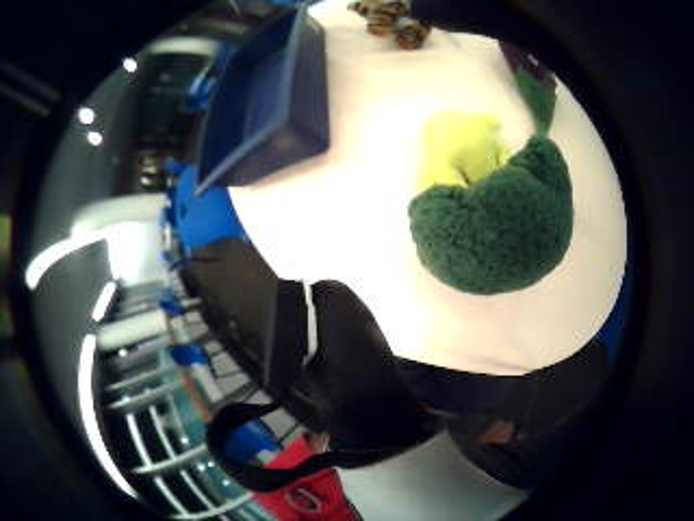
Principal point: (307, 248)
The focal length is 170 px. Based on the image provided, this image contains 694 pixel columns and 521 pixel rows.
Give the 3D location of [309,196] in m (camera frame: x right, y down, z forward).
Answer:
(0.001, -0.071, 0.221)

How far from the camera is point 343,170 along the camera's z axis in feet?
0.61

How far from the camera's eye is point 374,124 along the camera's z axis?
0.511 ft

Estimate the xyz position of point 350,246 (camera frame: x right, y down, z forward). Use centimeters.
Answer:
(5.0, -0.4, 19.7)

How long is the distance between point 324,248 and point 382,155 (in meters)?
0.13

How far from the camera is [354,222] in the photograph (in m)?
0.19

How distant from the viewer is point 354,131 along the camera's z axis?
171mm

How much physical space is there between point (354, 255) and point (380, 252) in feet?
0.10

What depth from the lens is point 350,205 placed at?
0.19 m

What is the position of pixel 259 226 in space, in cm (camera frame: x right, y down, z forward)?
(-8.8, -4.1, 29.6)

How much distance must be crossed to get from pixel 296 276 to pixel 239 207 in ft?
0.63

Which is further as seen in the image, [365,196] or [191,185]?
[191,185]

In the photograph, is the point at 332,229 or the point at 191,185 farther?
the point at 191,185

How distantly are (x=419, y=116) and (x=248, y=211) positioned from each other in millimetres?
305

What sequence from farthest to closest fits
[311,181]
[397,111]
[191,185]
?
1. [191,185]
2. [311,181]
3. [397,111]

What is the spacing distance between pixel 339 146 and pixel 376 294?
0.18 meters

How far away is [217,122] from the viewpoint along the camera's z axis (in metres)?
0.25

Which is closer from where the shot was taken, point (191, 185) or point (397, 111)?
point (397, 111)

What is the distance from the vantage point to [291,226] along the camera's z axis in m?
0.25

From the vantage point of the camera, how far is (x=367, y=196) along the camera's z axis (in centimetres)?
17.7

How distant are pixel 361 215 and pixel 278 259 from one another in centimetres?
15.2

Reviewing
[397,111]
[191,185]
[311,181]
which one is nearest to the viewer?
[397,111]

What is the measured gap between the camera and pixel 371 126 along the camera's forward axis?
6.21 inches
